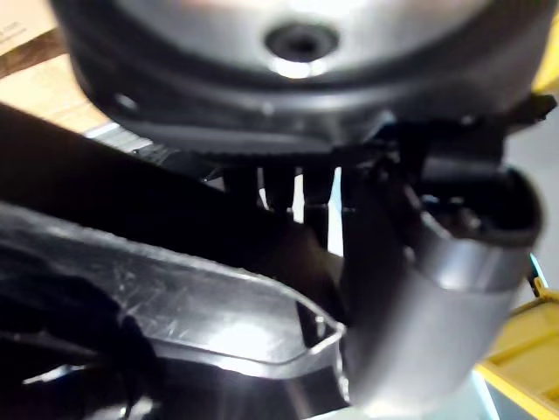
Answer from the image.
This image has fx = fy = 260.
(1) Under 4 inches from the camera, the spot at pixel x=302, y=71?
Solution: Yes
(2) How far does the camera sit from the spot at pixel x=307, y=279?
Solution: 8 centimetres or so.
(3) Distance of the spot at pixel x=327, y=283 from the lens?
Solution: 8 centimetres from the camera.
